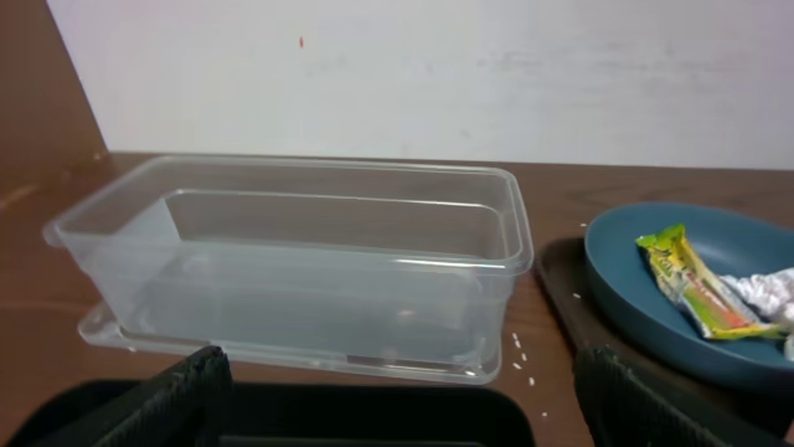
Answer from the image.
What's the spacing between the jaw tips and the snack wrapper at column 704, row 298, in millimetres? Format: JSON
Answer: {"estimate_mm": 329}
So is the brown tray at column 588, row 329 left of the fingers, or right of them? Format: JSON
Answer: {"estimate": "right"}
